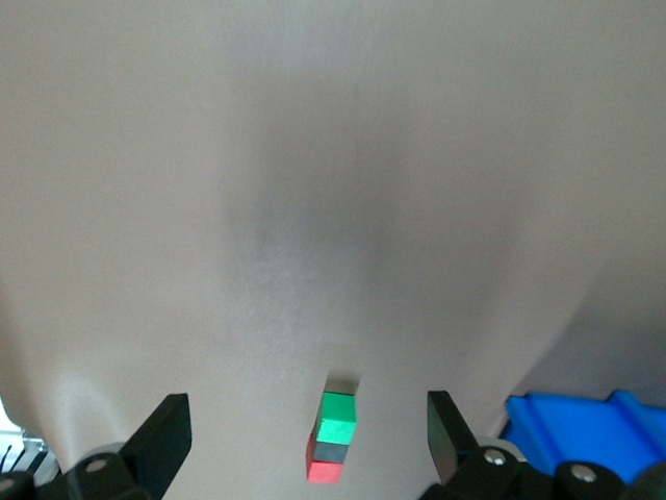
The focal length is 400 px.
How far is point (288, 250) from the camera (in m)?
0.35
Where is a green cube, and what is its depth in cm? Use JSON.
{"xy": [336, 417], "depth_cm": 42.0}
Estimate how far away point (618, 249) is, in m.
0.36
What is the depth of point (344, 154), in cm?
31.0
